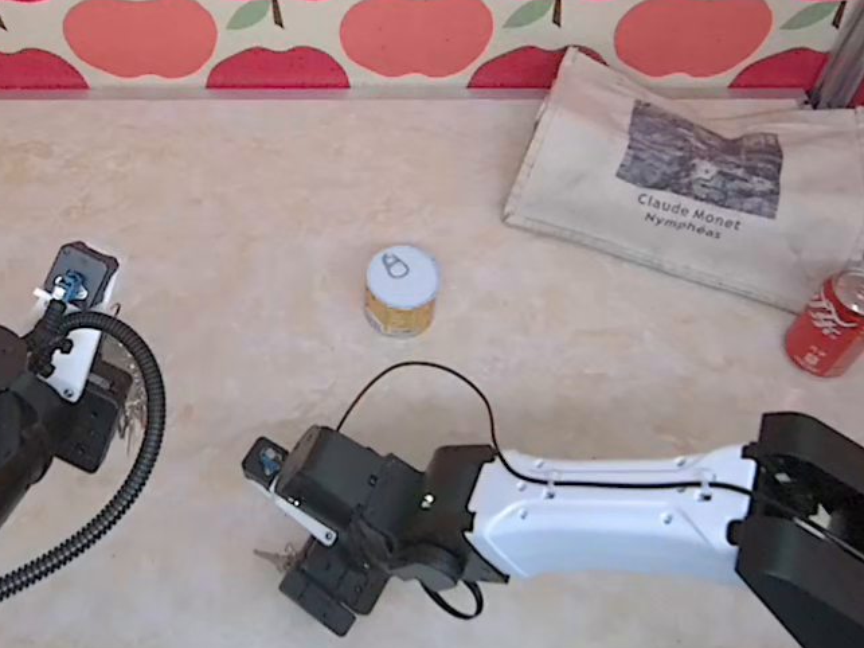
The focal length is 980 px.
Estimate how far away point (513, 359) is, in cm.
99.6
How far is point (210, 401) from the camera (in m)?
0.98
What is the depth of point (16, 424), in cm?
50.8
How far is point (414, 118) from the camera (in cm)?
122.7
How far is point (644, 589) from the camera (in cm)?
84.9
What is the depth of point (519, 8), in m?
1.19
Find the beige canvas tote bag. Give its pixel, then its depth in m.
(595, 163), 1.060 m
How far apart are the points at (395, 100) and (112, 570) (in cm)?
65.7
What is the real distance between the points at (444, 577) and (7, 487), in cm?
27.5
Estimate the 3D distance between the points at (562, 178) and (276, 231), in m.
0.32
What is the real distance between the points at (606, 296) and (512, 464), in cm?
47.5
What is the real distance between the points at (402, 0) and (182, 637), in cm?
73.3
